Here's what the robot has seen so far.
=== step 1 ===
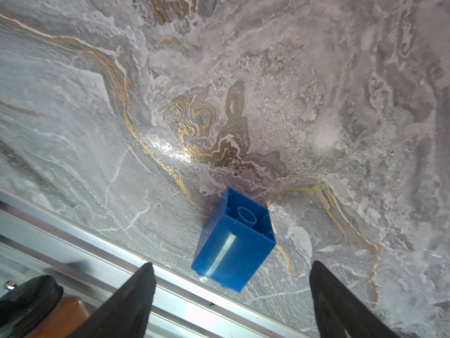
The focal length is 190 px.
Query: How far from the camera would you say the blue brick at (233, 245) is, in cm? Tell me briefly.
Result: Roughly 9.9 centimetres.
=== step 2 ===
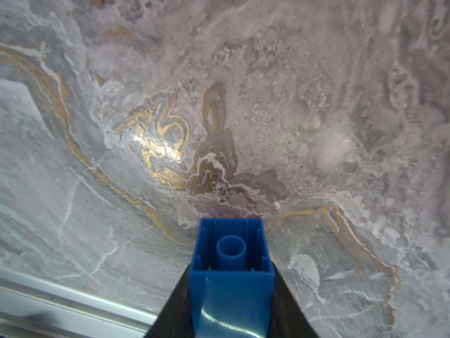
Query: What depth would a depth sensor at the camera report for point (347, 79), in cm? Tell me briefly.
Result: 7.5 centimetres, roughly.
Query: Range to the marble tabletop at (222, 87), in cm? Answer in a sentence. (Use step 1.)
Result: The marble tabletop at (222, 87) sits about 10.6 centimetres away.
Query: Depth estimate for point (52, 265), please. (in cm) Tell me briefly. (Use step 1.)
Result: Around 16.1 centimetres.
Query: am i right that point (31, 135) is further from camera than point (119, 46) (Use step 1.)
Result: yes
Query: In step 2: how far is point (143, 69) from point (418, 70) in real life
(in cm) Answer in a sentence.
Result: My estimate is 11.0 centimetres.
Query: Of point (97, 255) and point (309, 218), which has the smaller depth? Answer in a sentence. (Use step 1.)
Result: I'd say point (309, 218).
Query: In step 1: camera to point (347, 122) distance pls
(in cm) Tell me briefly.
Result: 10.6 centimetres, roughly.
